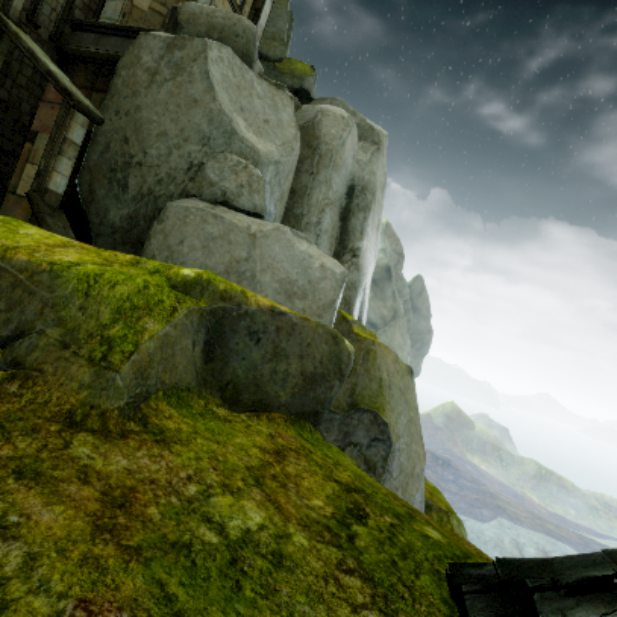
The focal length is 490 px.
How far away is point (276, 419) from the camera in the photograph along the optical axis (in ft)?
16.2

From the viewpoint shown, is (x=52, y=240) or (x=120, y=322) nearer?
(x=120, y=322)

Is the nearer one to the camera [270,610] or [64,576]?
[64,576]

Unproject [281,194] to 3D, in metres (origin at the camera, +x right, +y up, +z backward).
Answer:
(-0.79, 3.17, -13.15)

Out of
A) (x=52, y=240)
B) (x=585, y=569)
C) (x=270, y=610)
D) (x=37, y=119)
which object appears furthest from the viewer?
(x=37, y=119)

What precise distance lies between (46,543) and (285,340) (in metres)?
3.29

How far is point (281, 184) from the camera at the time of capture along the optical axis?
12.9 meters

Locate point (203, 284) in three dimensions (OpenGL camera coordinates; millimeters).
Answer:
(-1062, 255, -4771)

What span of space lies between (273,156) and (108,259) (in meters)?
7.94

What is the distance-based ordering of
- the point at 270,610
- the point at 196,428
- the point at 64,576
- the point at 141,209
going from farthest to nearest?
the point at 141,209 → the point at 196,428 → the point at 270,610 → the point at 64,576

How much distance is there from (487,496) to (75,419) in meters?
65.2

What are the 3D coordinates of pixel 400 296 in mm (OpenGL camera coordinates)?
(12450, 2051, -70070)

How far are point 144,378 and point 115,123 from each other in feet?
31.9

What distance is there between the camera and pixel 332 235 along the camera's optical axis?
17.0m

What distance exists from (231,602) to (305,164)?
46.2ft

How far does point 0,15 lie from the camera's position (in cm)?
943

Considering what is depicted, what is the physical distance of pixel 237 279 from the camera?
9384 mm

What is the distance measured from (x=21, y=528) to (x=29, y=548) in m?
0.13

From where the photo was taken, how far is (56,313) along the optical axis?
3545mm

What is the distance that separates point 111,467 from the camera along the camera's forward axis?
282 centimetres

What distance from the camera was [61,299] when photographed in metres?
3.61

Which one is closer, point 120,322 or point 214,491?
point 214,491

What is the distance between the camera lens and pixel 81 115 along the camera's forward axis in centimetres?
932
